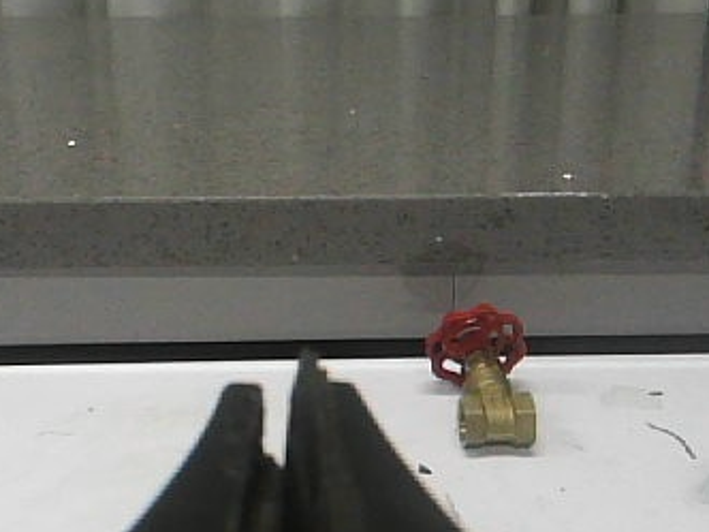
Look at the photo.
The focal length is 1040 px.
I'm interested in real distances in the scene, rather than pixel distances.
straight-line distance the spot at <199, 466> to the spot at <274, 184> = 47.9 cm.
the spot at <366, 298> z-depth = 59.1 cm.
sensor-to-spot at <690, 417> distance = 54.1 cm.
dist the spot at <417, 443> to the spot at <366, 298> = 10.6 cm.
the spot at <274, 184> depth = 57.6 cm.
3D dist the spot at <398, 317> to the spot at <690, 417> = 16.1 cm.
